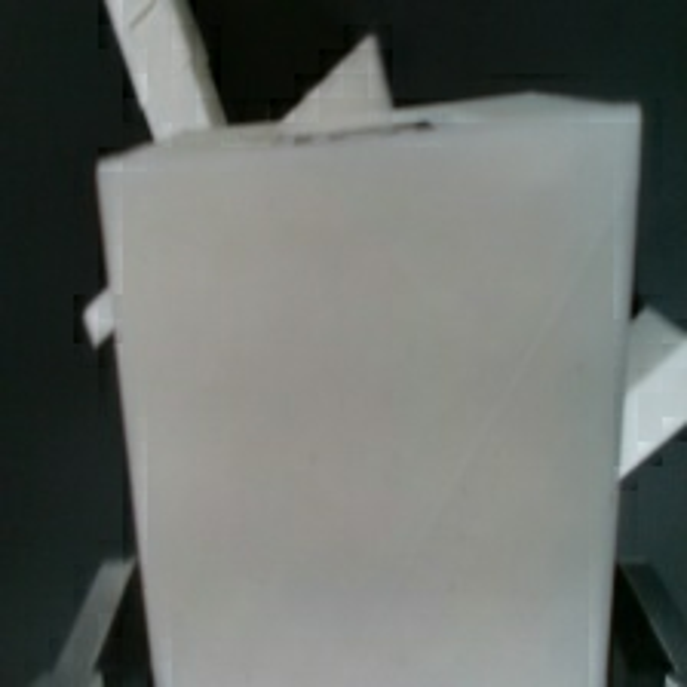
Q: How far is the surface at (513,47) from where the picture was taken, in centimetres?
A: Around 21.3 centimetres.
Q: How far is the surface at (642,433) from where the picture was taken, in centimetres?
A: Around 20.9 centimetres.
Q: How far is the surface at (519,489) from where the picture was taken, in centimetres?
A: Around 6.4 centimetres.
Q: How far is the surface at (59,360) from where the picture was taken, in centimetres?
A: Around 22.5 centimetres.
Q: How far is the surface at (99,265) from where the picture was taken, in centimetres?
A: Around 21.9 centimetres.
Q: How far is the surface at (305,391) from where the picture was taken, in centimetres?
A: Around 6.2 centimetres.
